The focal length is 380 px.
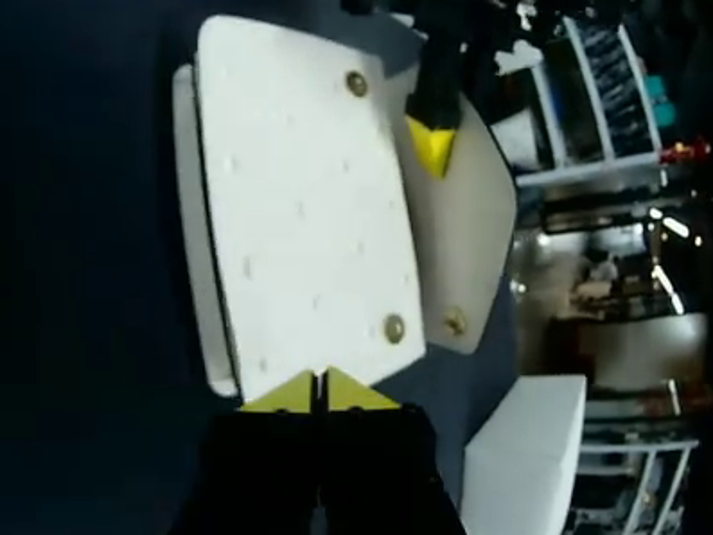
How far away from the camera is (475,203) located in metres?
0.215

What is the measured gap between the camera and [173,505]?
0.554 ft

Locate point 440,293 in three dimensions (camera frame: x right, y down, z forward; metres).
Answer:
(0.057, 0.018, 0.255)

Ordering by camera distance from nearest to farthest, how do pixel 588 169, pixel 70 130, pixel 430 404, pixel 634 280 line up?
1. pixel 70 130
2. pixel 430 404
3. pixel 588 169
4. pixel 634 280

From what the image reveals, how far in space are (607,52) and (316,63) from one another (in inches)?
103.29

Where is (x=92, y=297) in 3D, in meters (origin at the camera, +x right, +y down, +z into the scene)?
(-0.124, 0.017, 0.150)

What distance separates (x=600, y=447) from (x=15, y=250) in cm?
342.2

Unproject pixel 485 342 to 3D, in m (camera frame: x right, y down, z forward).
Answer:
(0.197, 0.115, 0.549)

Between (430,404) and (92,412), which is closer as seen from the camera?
(92,412)

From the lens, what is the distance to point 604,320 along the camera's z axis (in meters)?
3.239

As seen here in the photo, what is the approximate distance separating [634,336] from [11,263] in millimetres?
4208

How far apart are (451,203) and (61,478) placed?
0.269 m

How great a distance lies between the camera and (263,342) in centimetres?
16.4

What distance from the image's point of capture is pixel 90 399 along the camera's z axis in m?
0.143

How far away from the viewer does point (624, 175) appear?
1.920 metres

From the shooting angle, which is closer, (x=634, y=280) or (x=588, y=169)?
(x=588, y=169)

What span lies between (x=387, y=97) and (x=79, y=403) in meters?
0.261

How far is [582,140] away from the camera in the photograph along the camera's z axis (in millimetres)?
2154

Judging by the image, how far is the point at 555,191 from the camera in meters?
2.329

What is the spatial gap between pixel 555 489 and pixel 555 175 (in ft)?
6.906

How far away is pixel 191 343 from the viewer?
0.192 metres

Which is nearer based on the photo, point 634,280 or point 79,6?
point 79,6

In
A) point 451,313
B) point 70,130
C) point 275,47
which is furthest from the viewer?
point 451,313
